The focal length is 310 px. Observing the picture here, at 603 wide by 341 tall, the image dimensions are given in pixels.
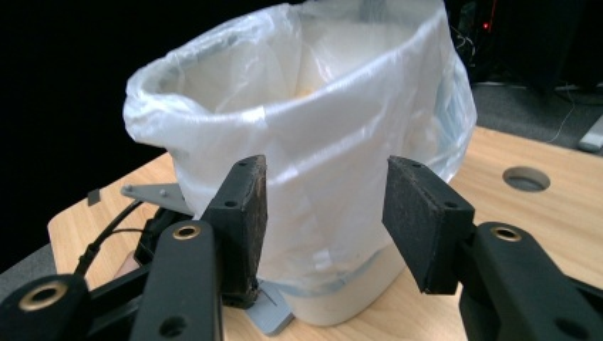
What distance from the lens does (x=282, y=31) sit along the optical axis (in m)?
0.296

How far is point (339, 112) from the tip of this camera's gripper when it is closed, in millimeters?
53

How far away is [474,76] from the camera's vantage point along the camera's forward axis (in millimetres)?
1736

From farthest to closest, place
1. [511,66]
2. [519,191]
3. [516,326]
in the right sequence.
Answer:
[511,66] > [519,191] > [516,326]

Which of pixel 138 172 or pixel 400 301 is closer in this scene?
pixel 400 301

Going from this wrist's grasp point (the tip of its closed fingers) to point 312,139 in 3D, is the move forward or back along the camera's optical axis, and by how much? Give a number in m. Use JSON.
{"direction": "forward", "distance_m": 0.040}

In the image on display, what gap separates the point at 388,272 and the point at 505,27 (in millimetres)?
1821

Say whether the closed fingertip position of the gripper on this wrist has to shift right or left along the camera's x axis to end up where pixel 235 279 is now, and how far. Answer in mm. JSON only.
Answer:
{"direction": "left", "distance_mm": 25}

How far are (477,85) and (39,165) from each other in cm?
210.8

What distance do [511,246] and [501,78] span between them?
2.098m

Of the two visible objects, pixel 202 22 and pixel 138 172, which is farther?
pixel 202 22

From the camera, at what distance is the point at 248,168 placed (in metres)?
0.097

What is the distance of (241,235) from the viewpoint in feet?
0.245

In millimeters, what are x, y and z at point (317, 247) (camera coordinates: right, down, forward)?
(11, 49, 195)

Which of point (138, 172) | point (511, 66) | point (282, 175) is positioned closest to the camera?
point (282, 175)

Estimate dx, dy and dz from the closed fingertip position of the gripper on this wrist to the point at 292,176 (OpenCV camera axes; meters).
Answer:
(-0.013, -0.003, 0.047)

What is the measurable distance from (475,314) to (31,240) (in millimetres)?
1508

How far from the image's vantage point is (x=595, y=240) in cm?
30.9

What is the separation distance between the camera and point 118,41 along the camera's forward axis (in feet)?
3.295

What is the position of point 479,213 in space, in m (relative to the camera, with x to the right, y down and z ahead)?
(0.211, 0.051, 0.362)

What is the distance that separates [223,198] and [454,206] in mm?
57

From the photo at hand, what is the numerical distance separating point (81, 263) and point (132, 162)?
100.2 centimetres

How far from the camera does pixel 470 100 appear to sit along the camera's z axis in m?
0.240

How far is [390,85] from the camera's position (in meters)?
0.162

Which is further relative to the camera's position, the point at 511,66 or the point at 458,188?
the point at 511,66

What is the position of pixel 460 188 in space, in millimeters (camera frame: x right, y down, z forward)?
(206, 23, 399)

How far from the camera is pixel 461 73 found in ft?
0.769
